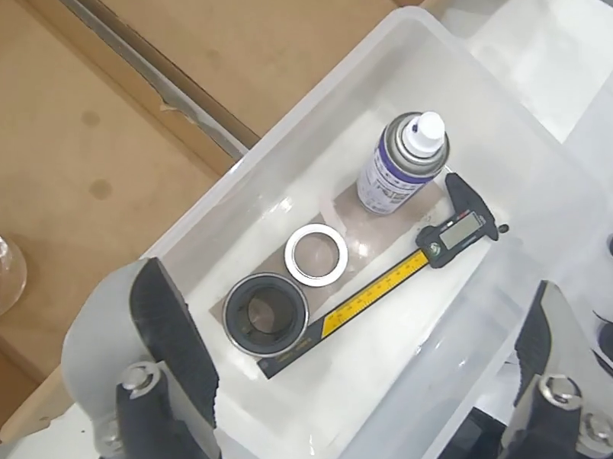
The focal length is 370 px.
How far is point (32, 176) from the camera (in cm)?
26.5
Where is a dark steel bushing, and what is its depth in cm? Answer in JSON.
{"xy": [264, 314], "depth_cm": 24.3}
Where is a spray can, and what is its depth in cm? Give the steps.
Location: (402, 165)
Edges: (380, 136), (423, 187)
Size in pixels = √((423 - 380)² + (187 - 136)²) = 67 px
Physical size ≈ 4.1 cm
Depth = focal length × physical size / size in pixels = 370 × 4.1 / 67 = 22.6 cm
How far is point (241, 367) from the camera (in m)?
0.281
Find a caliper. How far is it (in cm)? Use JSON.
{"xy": [373, 294], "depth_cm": 29.7}
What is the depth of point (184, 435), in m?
0.077
